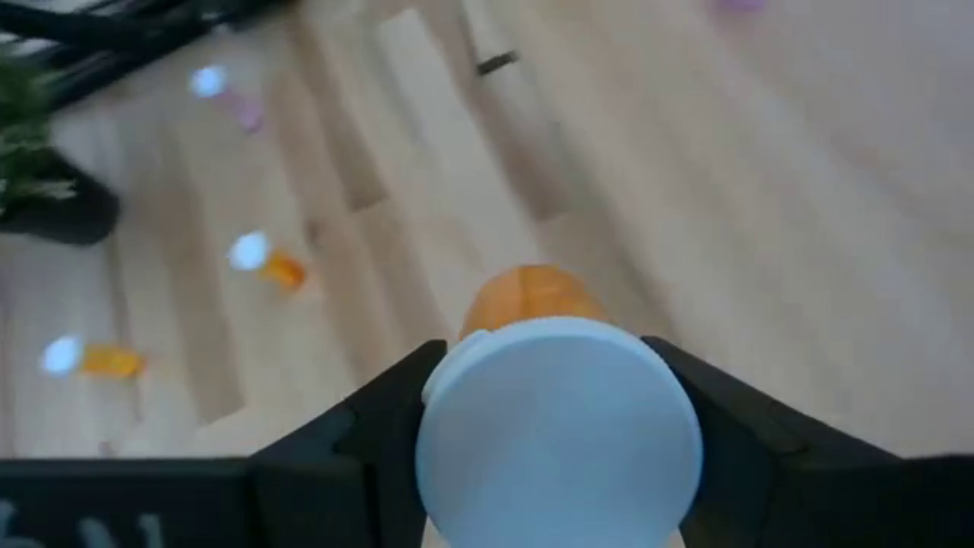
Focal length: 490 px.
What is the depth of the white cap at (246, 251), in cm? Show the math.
True size ≈ 3.1 cm
Edge pixels: (230, 251), (270, 251)
Apparent size = 270 - 230 = 40 px
Distance = focal length · true size / apparent size = 490 · 3.1 / 40 = 38.0 cm
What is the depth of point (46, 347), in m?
0.44
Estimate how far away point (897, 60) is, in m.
0.22
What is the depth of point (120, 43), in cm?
50.3
